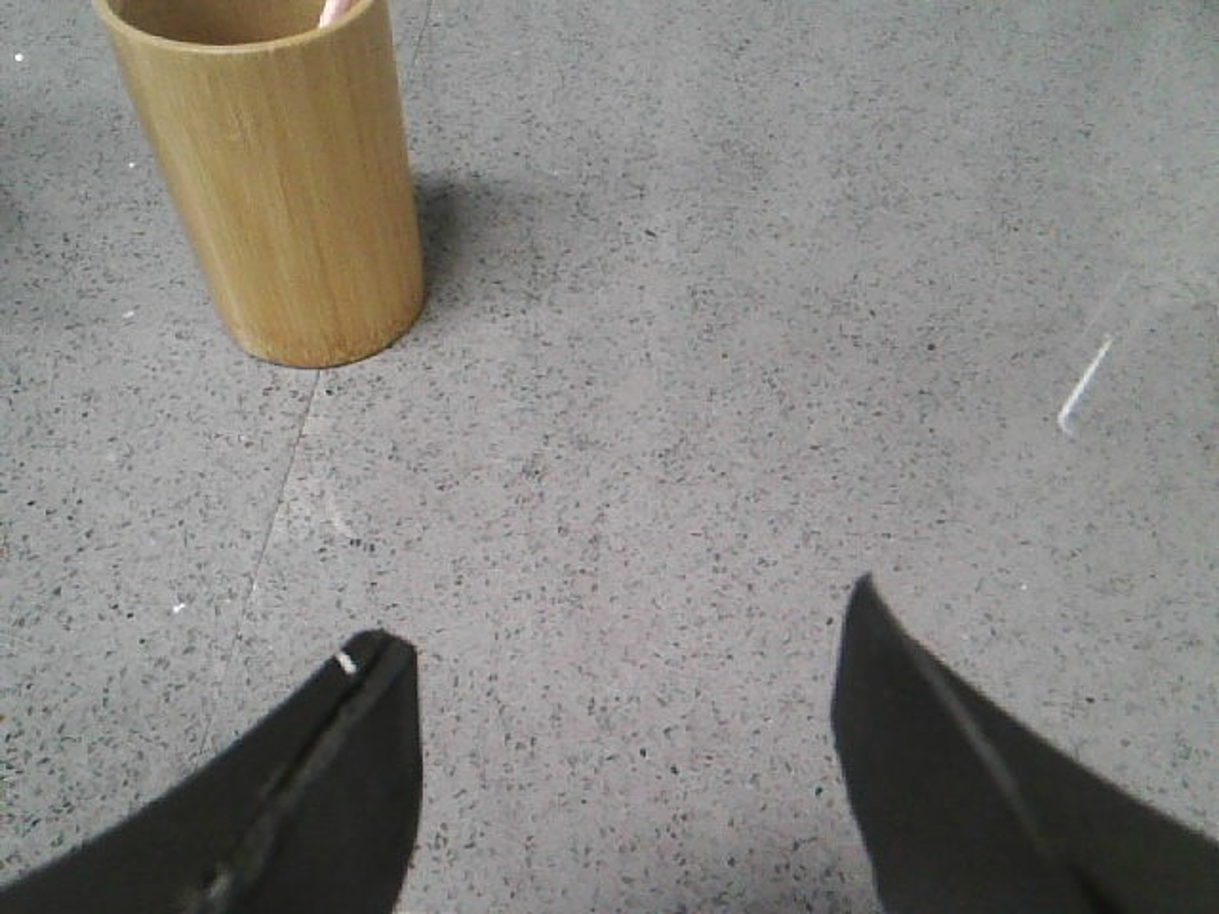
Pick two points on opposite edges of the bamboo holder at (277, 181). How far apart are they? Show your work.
True span ≈ 7.7 cm
Edges: (167, 190), (409, 156)
Span in pixels = √((409 − 167)² + (190 − 156)²) = 244 px
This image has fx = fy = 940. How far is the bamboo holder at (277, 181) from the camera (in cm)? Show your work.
Depth = focal length × true span ÷ span in pixels = 940 × 7.7 ÷ 244 = 29.7 cm
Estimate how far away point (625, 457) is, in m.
0.338
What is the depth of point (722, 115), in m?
0.462
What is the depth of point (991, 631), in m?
0.303
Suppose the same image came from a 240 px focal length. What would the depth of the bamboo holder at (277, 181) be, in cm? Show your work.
Depth = focal length × true span ÷ span in pixels = 240 × 7.7 ÷ 244 = 7.6 cm
